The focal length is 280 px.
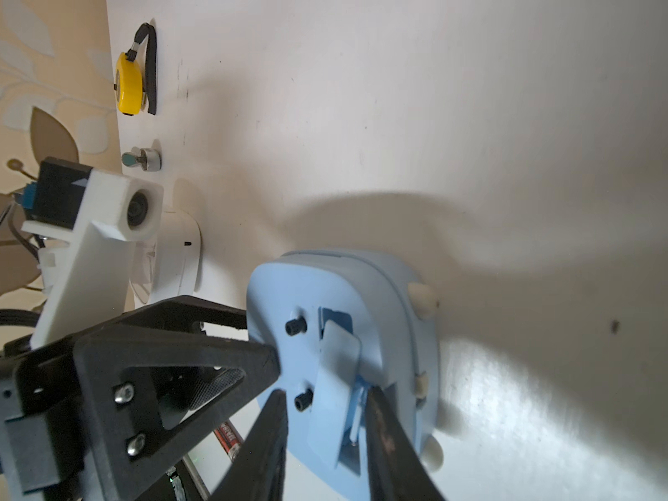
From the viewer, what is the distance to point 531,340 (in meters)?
0.096

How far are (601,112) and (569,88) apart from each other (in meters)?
0.010

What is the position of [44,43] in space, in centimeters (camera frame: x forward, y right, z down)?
(43.0, -47.6, -31.6)

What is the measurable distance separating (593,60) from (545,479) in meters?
0.121

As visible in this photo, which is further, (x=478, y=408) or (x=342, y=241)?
(x=342, y=241)

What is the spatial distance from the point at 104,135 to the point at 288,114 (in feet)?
1.828

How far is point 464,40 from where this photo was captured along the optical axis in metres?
0.095

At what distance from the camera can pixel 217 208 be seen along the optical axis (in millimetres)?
228

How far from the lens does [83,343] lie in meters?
0.107

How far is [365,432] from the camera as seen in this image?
0.322ft

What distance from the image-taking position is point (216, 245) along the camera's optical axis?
235 millimetres

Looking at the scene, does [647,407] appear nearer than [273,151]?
Yes

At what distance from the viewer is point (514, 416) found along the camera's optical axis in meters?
0.102

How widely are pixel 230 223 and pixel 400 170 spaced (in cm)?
14.6

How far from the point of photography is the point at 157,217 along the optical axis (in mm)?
161

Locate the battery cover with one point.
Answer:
(337, 368)

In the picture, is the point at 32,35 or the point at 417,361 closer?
the point at 417,361

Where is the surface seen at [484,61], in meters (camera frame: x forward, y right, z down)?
(0.092, 0.049, -0.057)
